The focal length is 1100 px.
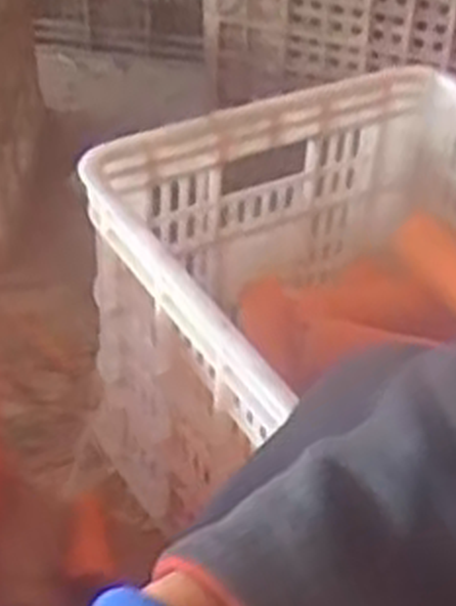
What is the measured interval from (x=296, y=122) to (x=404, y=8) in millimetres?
248

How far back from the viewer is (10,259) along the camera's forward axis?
114.1 cm

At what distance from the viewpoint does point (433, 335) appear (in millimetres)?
1048

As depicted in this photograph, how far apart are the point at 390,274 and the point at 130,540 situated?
1.132ft

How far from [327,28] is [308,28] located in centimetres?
2.1

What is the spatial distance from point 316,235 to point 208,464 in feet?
0.863

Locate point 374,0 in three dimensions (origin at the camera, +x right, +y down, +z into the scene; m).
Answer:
(0.142, -0.287, 1.092)

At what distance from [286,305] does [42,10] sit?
604 millimetres

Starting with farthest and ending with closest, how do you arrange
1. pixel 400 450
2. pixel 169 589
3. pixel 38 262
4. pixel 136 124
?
1. pixel 136 124
2. pixel 38 262
3. pixel 400 450
4. pixel 169 589

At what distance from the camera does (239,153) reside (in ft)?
2.945

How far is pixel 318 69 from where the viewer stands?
118.1 centimetres

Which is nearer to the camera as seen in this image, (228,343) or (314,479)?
(314,479)

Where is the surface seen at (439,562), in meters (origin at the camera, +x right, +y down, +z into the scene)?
(0.063, 0.077, 0.321)

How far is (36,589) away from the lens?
914 millimetres

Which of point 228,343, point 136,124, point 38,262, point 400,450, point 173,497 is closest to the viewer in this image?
point 400,450

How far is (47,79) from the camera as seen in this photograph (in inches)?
57.19

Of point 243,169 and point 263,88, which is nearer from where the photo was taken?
point 243,169

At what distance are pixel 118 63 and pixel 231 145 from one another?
0.635 meters

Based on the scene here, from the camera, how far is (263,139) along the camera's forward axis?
906 mm

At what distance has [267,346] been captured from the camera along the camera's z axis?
1.011m

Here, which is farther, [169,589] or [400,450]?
[400,450]

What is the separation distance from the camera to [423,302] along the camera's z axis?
1.047 m

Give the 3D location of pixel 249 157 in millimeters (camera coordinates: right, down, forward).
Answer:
(18, -116, 909)
